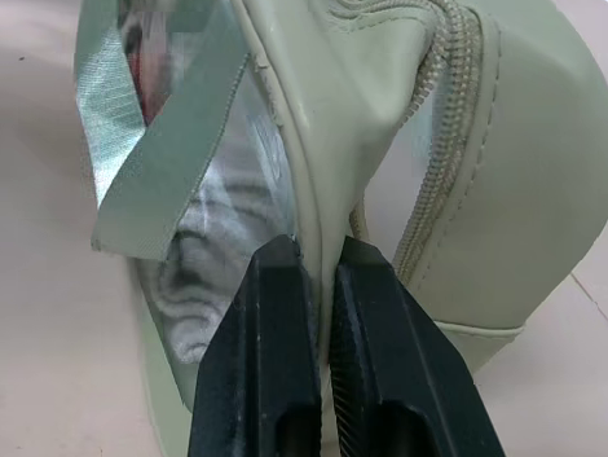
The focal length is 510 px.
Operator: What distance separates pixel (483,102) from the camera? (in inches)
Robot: 3.6 in
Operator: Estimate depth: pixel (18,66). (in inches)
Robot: 11.4 in
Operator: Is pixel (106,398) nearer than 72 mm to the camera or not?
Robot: No
